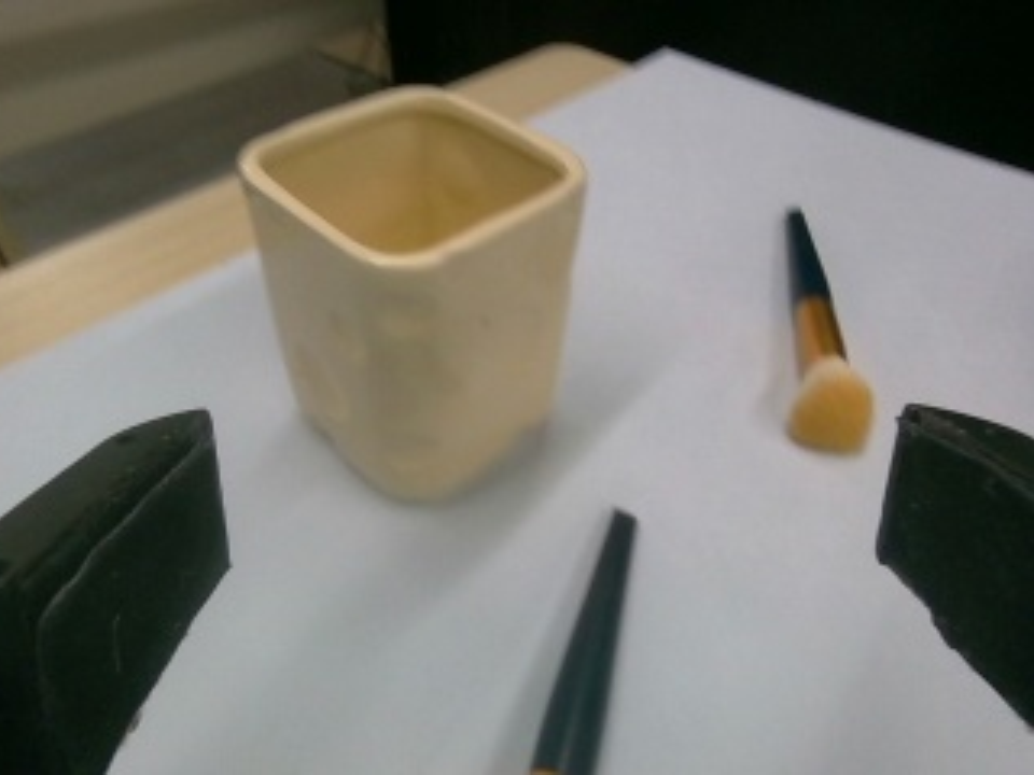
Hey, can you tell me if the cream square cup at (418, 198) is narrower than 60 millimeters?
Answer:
no
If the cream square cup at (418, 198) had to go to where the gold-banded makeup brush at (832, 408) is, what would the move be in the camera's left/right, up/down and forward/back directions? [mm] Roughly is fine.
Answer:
right by 157 millimeters, down by 78 millimeters, forward by 9 millimeters
